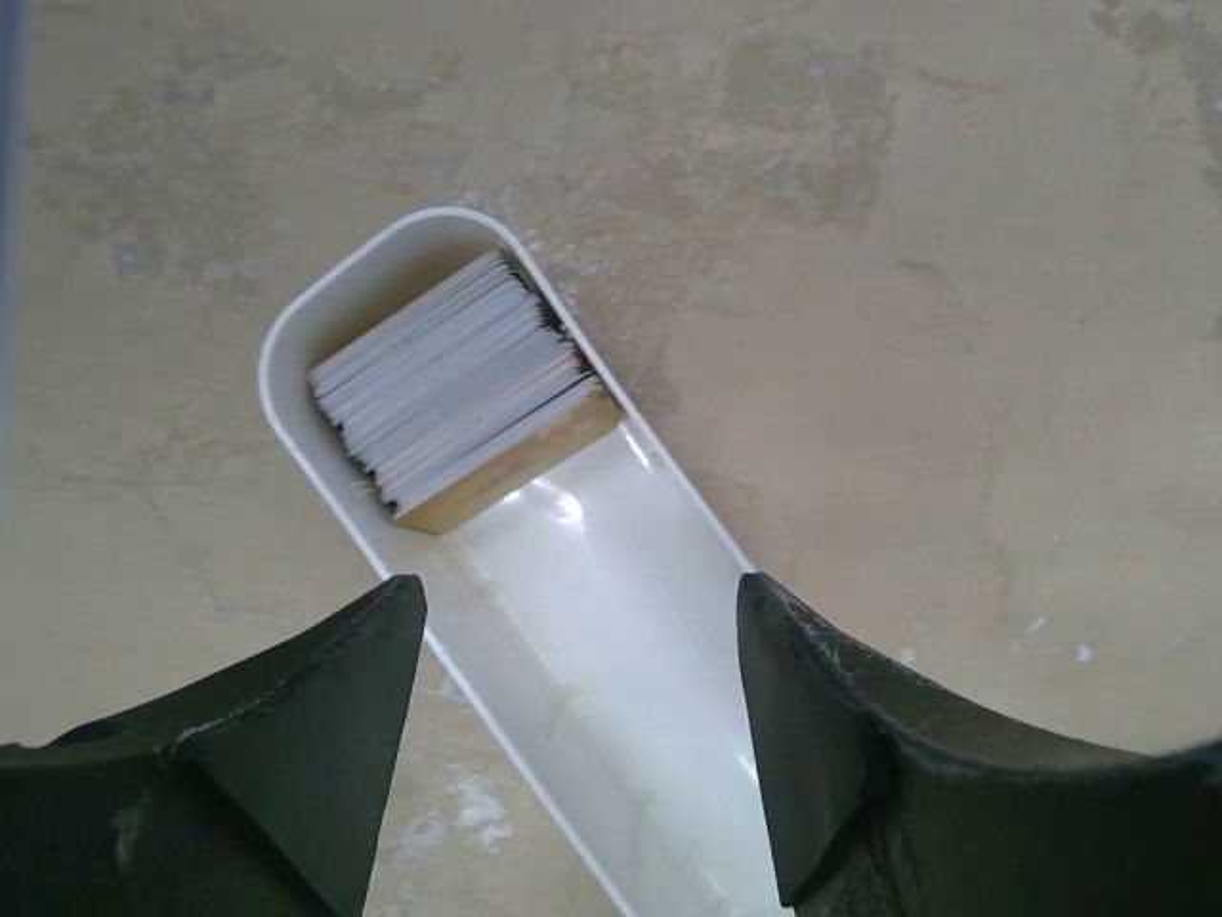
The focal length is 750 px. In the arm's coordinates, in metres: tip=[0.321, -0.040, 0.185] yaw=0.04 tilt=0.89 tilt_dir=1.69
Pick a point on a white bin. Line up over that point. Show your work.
White bin: pixel (583, 600)
Where the gripper would land: (630, 547)
Error right in the image ~ -0.020 m
Error up in the image ~ -0.023 m
Image right, in the arm's axes = (cos(yaw), sin(yaw)) = (cos(0.04), sin(0.04)) = (0.999, 0.040)
Image up, in the arm's axes = (-sin(yaw), cos(yaw)) = (-0.040, 0.999)
Move = error right * image right + error up * image up = -0.020 * (0.999, 0.040) + (-0.023) * (-0.040, 0.999) = (-0.019, -0.024) m
New position = tip + move = (0.321, -0.040) + (-0.019, -0.024) = (0.302, -0.064) m
Distance to move = sqrt((-0.019)**2 + (-0.024)**2) = 0.031 m
Already lined up (within 0.02 m)? 0.031 >= 0.02, so no
